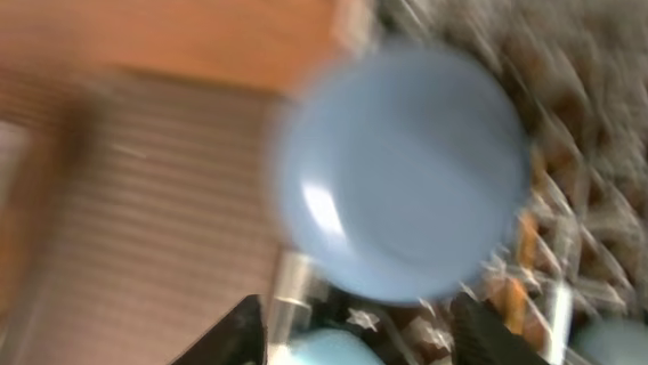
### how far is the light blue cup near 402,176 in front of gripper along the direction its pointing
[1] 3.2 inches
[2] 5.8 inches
[2]

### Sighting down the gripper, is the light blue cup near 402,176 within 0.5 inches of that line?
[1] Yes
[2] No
[2]

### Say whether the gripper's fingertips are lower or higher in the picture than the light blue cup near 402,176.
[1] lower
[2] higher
[1]

